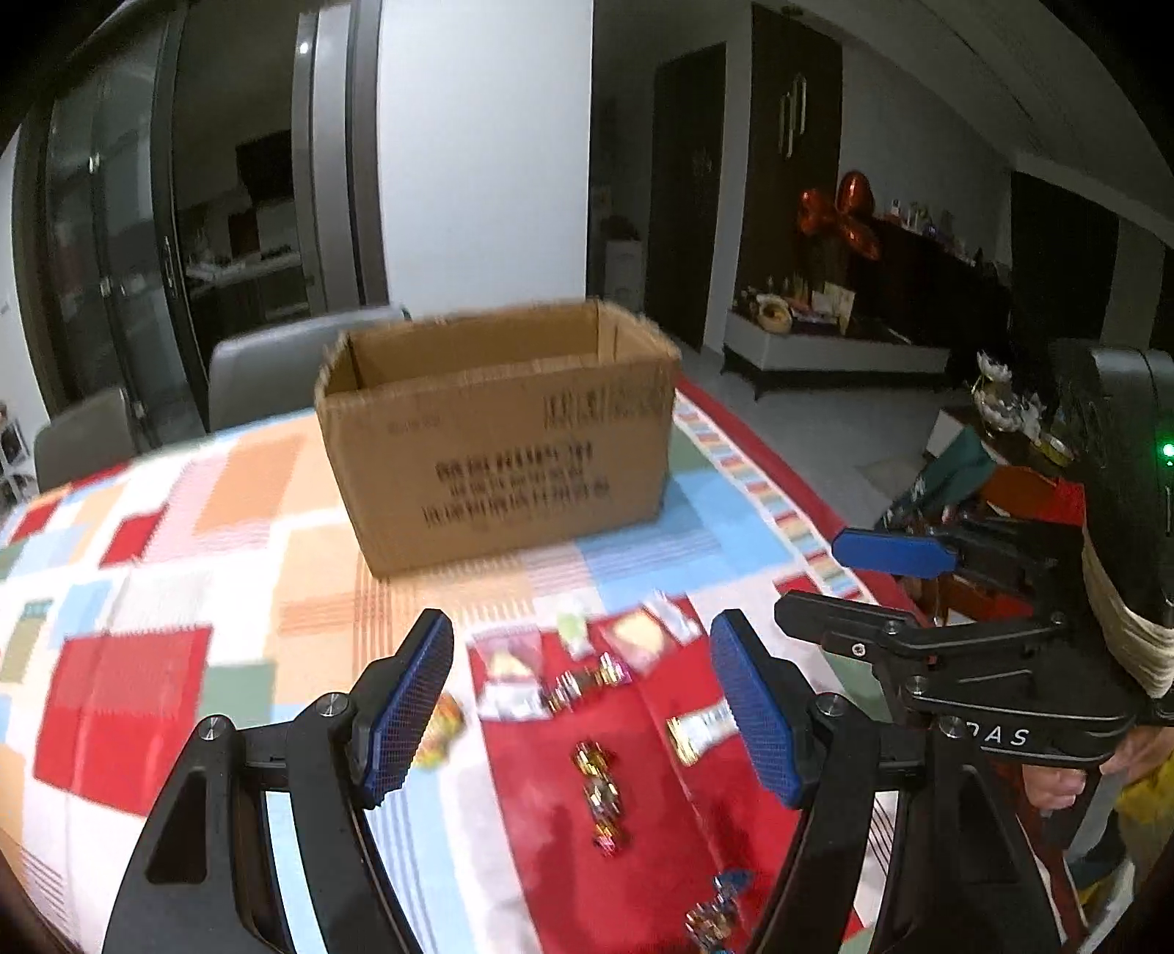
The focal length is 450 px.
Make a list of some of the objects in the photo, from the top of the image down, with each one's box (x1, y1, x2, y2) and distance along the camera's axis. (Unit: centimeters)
red foil balloon: [836, 170, 875, 219], 181.8 cm
red foil balloon: [798, 189, 839, 236], 184.6 cm
red foil balloon: [839, 215, 880, 261], 177.4 cm
brown cardboard box: [316, 301, 679, 578], 26.1 cm
gray chair: [208, 305, 406, 432], 55.0 cm
wrapped candy: [641, 590, 703, 646], 29.1 cm
wrapped candy: [556, 598, 594, 661], 28.2 cm
wrapped candy: [599, 598, 677, 674], 27.8 cm
wrapped candy: [467, 623, 542, 682], 26.8 cm
wrapped candy: [544, 653, 632, 713], 24.3 cm
wrapped candy: [477, 681, 552, 721], 24.3 cm
wrapped candy: [412, 692, 465, 769], 22.0 cm
wrapped candy: [666, 699, 738, 767], 22.6 cm
wrapped candy: [572, 741, 627, 857], 19.1 cm

